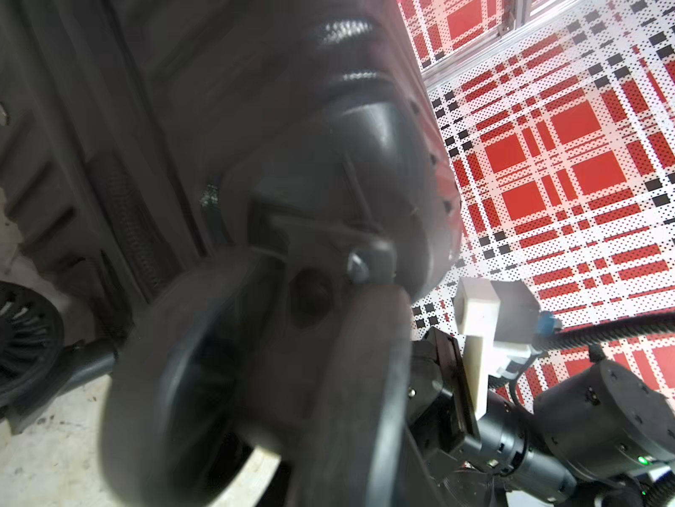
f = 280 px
The z-distance from the camera to point (674, 288) is 48.5cm.
The estimated distance from point (598, 94) to point (674, 288) is 37.8cm.
The photo places point (119, 178) at a depth of 11.0cm.
Between point (598, 94) and point (62, 249), the more distant from the lens is point (598, 94).
Looking through the camera, point (13, 201) is about 15.0cm away.
